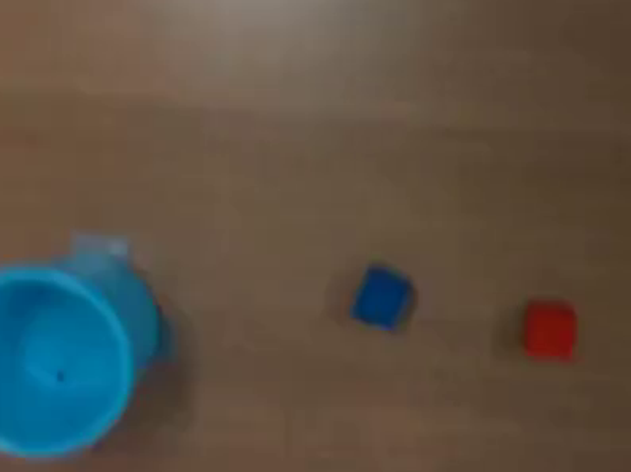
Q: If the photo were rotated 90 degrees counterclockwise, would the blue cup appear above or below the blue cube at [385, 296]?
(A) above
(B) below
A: (B)
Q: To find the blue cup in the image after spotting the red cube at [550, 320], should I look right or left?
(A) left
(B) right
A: (A)
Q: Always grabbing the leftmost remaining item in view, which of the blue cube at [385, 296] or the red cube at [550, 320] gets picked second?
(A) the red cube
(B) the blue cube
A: (A)
